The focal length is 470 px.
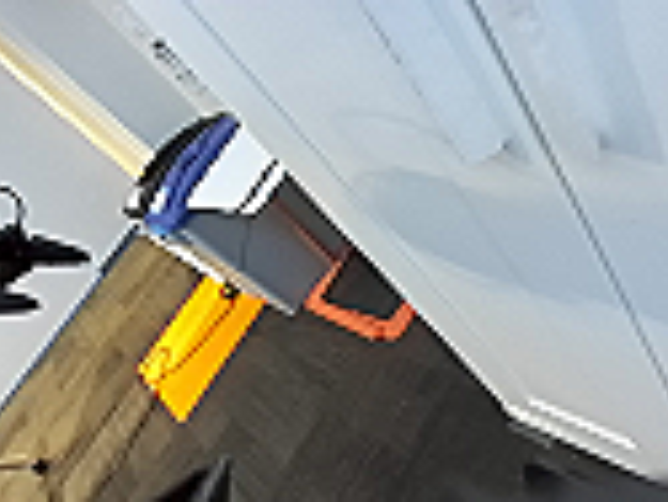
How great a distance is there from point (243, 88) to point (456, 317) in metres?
0.505

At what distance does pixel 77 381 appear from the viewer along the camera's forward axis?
2495mm

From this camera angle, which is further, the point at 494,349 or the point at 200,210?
the point at 200,210

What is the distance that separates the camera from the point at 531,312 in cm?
60.9

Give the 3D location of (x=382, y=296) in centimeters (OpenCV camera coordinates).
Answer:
(16.3, 15.6, 162.0)

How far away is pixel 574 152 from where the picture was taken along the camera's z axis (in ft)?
1.101

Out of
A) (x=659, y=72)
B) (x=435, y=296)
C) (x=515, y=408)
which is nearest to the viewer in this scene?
(x=659, y=72)

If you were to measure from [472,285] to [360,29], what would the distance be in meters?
0.402

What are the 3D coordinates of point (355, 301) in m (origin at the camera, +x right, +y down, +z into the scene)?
(0.075, 0.181, 1.675)

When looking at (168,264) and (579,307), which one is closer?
(579,307)

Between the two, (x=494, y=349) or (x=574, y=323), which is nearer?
(x=574, y=323)

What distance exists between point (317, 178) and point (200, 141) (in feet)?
3.751

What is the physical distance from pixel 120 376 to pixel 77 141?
1.150m

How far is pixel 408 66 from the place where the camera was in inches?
12.61

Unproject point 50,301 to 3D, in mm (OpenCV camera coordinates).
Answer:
(-1191, 214, 1885)

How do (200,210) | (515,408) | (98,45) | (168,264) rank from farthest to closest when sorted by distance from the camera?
(168,264)
(98,45)
(200,210)
(515,408)

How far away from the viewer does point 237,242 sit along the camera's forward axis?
160.7cm

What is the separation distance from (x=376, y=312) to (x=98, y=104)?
1.267 m

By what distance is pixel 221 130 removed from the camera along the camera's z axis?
5.330 feet

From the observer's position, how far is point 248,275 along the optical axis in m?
1.657

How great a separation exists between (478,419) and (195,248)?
101.9cm

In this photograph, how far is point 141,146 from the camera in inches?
73.21

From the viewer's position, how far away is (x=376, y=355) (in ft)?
4.861
